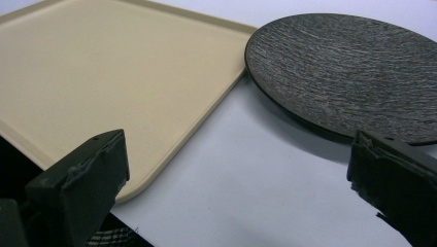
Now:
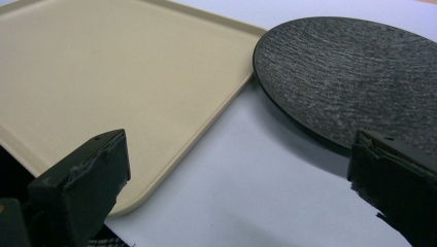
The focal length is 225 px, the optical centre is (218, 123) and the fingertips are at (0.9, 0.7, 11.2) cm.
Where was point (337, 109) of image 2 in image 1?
[326, 98]
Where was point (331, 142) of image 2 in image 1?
[319, 127]
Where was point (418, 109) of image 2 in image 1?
[402, 96]
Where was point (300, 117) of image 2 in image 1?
[290, 106]
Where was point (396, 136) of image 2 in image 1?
[381, 120]
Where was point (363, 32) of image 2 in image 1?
[350, 26]
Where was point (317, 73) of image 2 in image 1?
[307, 66]
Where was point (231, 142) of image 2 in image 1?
[226, 132]
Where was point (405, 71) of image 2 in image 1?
[390, 61]
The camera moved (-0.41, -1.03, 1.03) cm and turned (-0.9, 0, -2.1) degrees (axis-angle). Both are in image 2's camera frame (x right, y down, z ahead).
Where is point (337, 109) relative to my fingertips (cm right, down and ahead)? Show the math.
Match in image 1: (326, 98)
Lens distortion: small
Corrected for the turn = (326, 98) rotated by (0.9, 0, 2.1) degrees = (327, 98)
Shift in y = 98 - 109 = -11 px
Pixels from centre = 98 - 123 = -25 px
Depth = (focal length * move down - pixels from centre * move ahead) / shift = (225 * (-1.03) - (-25) * 1.03) / (-11) = (-231.75 - (-25.75)) / (-11) = -206 / (-11) = 18.7 cm
Right of the camera = (x - centre x) * depth / focal length = (337 - 218) * 18.7 / 225 = 9.9 cm
Down from the camera = (y - centre y) * depth / focal length = (109 - 123) * 18.7 / 225 = -1.2 cm
From the fingertips = (right, down, depth) - fingertips = (9.9, -1.2, 18.7) - (0.9, 0.7, 11.2) = (9.0, -1.9, 7.5) cm
Between the fingers? no
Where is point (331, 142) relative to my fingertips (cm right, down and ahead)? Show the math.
Match in image 1: (319, 127)
Lens distortion: small
Corrected for the turn = (319, 127) rotated by (0.9, 0, 2.1) degrees = (319, 127)
Shift in y = 127 - 142 = -15 px
Pixels from centre = 127 - 123 = 4 px
Depth = (focal length * move down - pixels from centre * move ahead) / shift = (225 * (-1.03) - 4 * 1.03) / (-15) = (-231.75 - 4.12) / (-15) = -235.87 / (-15) = 15.7 cm
Right of the camera = (x - centre x) * depth / focal length = (331 - 218) * 15.7 / 225 = 7.9 cm
Down from the camera = (y - centre y) * depth / focal length = (142 - 123) * 15.7 / 225 = 1.3 cm
From the fingertips = (right, down, depth) - fingertips = (7.9, 1.3, 15.7) - (0.9, 0.7, 11.2) = (7.0, 0.6, 4.5) cm
Between the fingers? no
